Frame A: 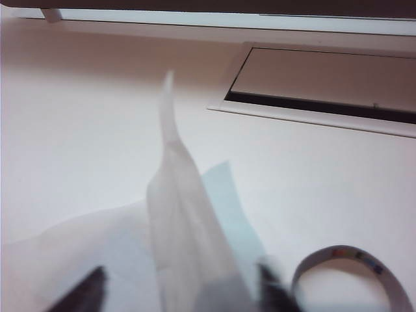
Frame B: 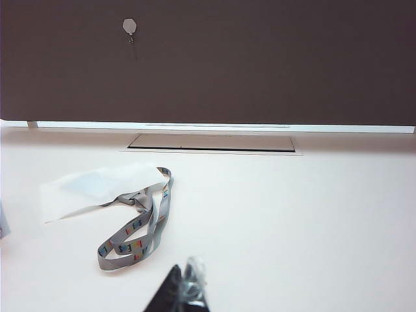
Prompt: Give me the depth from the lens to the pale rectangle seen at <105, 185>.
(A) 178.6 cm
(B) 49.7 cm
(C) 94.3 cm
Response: B

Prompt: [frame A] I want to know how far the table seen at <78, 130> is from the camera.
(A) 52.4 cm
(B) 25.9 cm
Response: B

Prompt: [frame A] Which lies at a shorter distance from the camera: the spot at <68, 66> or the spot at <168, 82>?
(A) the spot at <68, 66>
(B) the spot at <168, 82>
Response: B

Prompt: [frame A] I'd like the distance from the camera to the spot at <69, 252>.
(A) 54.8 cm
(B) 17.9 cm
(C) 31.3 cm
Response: B

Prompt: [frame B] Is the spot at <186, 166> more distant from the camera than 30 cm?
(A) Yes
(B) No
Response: A

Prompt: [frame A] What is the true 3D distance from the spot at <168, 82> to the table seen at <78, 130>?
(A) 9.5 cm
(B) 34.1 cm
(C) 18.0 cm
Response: A

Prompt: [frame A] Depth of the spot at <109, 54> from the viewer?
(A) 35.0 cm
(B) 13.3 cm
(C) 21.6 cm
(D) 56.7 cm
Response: A

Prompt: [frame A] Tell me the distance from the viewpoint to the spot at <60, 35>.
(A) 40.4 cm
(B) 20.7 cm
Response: A

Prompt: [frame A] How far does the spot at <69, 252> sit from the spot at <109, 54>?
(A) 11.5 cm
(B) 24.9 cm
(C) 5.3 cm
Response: B

